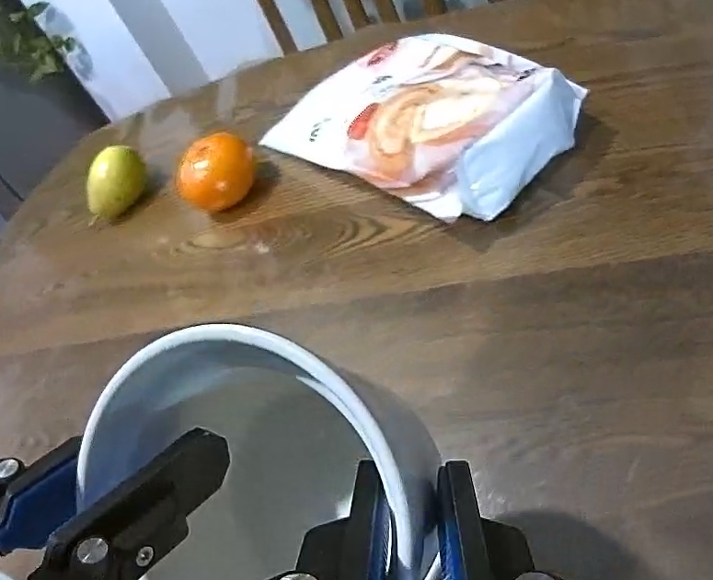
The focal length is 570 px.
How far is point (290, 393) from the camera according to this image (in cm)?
13.7

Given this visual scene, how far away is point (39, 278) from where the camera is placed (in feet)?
1.631

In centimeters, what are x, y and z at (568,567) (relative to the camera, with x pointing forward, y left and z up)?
(19.9, -8.5, -11.2)

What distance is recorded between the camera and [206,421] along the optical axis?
139mm

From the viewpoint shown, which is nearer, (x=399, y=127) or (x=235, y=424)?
(x=235, y=424)

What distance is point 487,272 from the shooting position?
30.3 cm

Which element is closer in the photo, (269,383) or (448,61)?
(269,383)

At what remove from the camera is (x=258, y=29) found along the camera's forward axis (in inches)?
54.16

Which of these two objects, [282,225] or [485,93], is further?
[282,225]

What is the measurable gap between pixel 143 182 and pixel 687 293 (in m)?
0.437

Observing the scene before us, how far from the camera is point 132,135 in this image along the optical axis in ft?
1.947

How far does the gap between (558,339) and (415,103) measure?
164 millimetres

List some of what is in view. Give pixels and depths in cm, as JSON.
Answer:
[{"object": "table", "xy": [691, 365], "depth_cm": 22.8}]

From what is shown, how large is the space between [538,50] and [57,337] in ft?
1.497

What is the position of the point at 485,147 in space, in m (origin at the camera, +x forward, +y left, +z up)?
(0.282, -0.065, 0.074)

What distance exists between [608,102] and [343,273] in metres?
0.217

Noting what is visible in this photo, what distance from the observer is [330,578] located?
0.265 ft

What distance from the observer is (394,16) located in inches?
42.46
